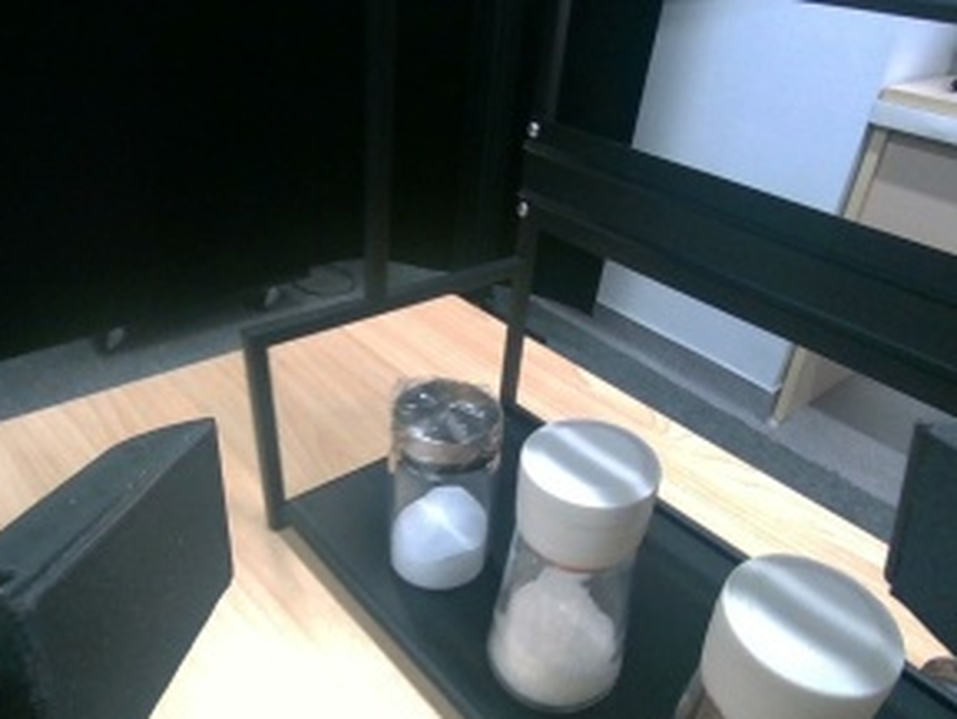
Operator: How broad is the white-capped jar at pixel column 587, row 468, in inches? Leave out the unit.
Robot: 2.0
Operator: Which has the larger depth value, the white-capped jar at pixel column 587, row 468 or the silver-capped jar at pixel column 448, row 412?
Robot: silver-capped jar
